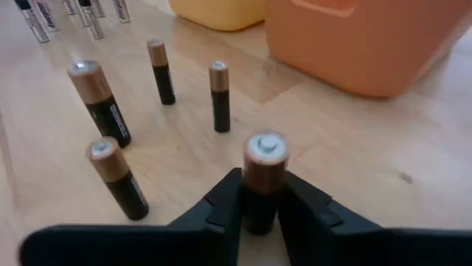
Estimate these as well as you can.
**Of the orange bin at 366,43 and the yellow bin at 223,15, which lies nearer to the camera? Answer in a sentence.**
Between the yellow bin at 223,15 and the orange bin at 366,43, the nearer to the camera turns out to be the orange bin.

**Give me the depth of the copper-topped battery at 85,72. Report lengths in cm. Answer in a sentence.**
The camera sees the copper-topped battery at 85,72 at a depth of 10.4cm.

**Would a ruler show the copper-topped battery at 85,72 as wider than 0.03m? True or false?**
False.

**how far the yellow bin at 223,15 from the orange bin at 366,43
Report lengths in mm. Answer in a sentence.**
The yellow bin at 223,15 and the orange bin at 366,43 are 151mm apart.

